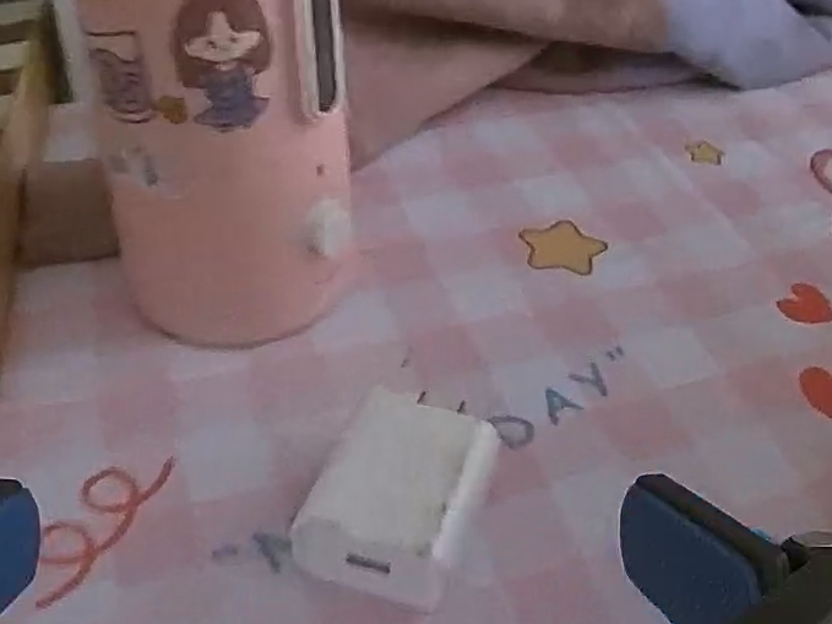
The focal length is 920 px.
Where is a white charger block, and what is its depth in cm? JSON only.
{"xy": [387, 511], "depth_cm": 23.2}
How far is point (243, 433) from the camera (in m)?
0.288
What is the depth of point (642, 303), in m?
0.328
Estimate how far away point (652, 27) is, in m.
0.422
